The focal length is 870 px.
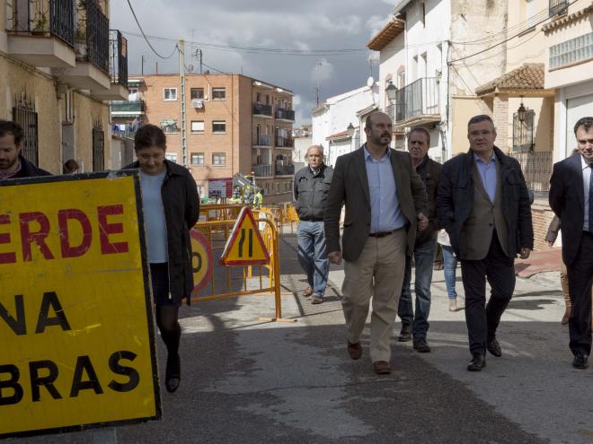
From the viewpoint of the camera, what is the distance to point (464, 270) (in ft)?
22.7

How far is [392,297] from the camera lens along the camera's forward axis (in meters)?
6.79

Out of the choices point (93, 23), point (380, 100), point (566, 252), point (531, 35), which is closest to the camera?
point (566, 252)

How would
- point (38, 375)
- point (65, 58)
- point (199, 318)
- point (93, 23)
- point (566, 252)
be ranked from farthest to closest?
point (93, 23), point (65, 58), point (199, 318), point (566, 252), point (38, 375)

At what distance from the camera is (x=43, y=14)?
14769 millimetres

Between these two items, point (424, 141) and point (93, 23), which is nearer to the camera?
point (424, 141)

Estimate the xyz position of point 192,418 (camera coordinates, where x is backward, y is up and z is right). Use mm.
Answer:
(-5498, -1237, -652)

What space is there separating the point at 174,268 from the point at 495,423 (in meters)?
2.28

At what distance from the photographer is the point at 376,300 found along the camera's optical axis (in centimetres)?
682

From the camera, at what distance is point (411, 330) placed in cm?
820

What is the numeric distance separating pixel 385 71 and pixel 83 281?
1580 inches

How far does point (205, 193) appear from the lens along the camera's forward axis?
261 ft

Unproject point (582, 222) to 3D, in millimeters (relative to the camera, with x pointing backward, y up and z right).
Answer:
(-6690, -7, 2201)

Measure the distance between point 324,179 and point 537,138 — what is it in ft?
45.4

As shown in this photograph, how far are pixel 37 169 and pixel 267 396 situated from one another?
2.18m

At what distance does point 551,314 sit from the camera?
33.2 ft

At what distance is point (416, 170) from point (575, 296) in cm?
192

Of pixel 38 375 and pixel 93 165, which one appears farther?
pixel 93 165

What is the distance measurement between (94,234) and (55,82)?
1402 cm

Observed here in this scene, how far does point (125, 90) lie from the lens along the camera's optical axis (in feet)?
74.1

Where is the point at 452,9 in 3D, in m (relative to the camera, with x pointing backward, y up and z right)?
(-30.06, 7.34, 5.38)

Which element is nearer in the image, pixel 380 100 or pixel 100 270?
pixel 100 270

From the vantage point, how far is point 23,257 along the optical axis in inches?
151
